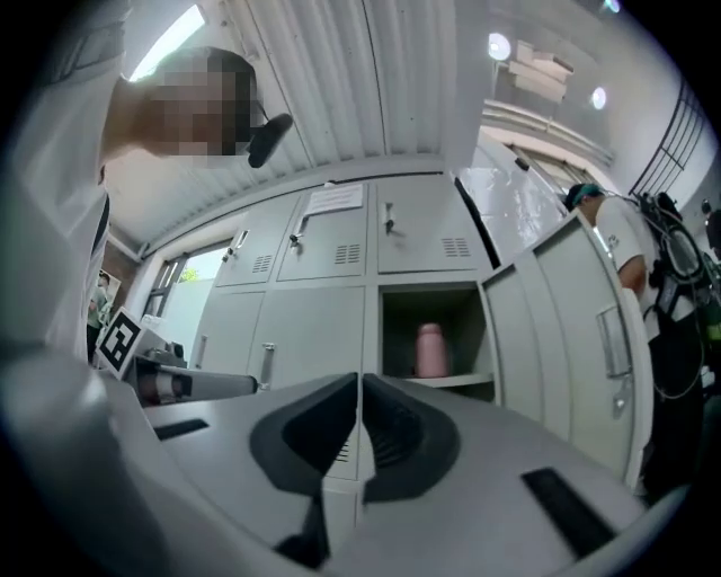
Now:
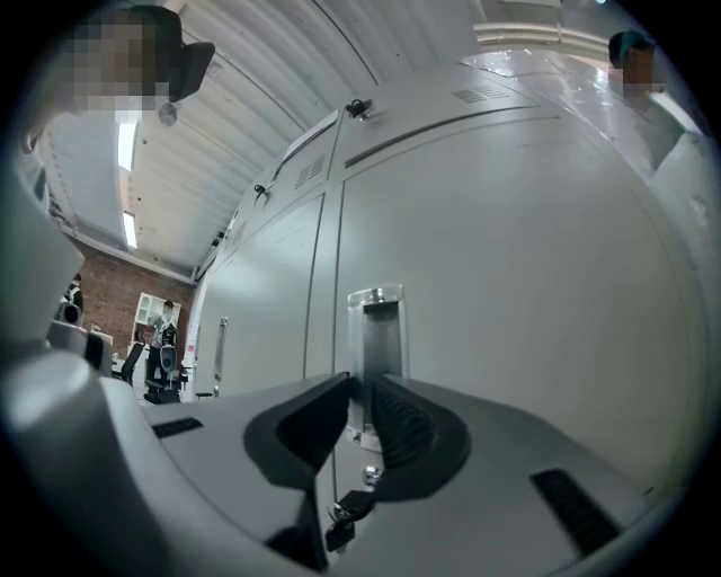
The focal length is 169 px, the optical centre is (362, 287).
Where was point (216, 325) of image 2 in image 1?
[249, 345]
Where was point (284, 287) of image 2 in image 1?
[343, 338]
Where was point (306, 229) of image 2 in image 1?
[355, 307]
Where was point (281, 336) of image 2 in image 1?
[344, 363]
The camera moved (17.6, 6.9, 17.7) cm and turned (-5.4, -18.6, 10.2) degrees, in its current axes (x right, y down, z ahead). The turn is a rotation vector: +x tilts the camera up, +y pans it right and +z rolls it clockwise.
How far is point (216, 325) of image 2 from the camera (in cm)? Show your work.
Match in image 1: (249, 345)
Lens distortion: too large to triangulate
Depth by eye ≈ 28.5 cm
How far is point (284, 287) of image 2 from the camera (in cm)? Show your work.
Match in image 1: (343, 338)
Lens distortion: small
Without the rotation = (343, 338) rotated by (5.4, 18.6, -10.2) degrees = (406, 320)
Disparity in x = 406 - 284 = 122 px
Pixels from centre = 406 - 362 = 44 px
Depth = (focal length * move right - pixels from centre * move ahead) / disparity = (169 * 17.6 - 44 * 17.7) / 122 = (2974.4 - 778.8) / 122 = 2195.6 / 122 = 18.0 cm
